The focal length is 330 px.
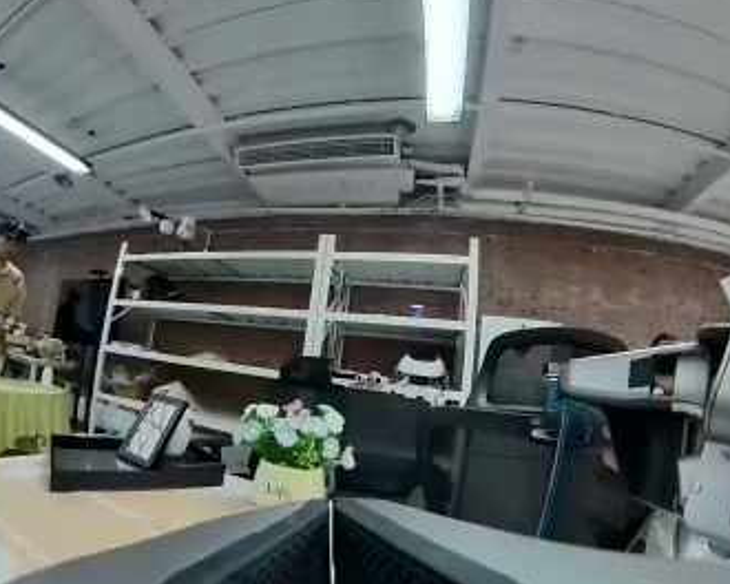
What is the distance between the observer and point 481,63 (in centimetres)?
173.4

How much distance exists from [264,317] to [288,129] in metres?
1.490

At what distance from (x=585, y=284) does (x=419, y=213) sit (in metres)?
1.510

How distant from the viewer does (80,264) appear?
3368mm

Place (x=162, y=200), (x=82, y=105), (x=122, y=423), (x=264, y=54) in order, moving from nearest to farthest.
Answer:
(x=264, y=54) < (x=82, y=105) < (x=122, y=423) < (x=162, y=200)

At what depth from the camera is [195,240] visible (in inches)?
106.92

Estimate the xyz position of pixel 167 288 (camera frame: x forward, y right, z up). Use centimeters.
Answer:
(258.9, -169.8, 6.5)

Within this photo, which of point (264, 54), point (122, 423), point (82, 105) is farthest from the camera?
point (122, 423)

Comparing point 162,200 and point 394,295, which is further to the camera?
point 162,200

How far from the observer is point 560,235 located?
2715 mm

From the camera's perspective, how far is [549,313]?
2.559 metres

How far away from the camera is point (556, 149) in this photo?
7.813ft

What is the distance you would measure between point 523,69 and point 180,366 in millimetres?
3356

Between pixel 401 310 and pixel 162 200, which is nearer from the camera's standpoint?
pixel 401 310

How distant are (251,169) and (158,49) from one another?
110.8 centimetres

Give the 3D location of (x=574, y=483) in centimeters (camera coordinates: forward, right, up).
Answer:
(49.8, 38.9, -33.1)

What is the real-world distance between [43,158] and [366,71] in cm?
335.7

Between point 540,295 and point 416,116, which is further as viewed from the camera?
point 540,295

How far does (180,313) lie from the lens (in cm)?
250.6

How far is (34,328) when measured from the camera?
10.712 feet

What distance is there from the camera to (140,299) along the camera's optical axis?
244.2 cm

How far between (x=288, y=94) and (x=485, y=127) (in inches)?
52.34

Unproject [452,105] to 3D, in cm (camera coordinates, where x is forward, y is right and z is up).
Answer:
(169.7, 47.4, 100.3)
